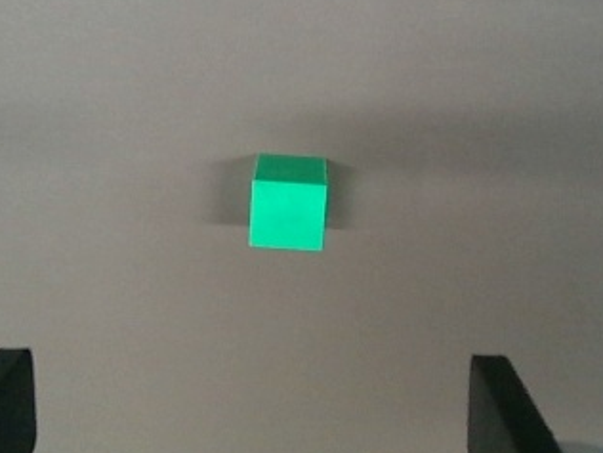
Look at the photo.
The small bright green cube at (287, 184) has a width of 32 mm.
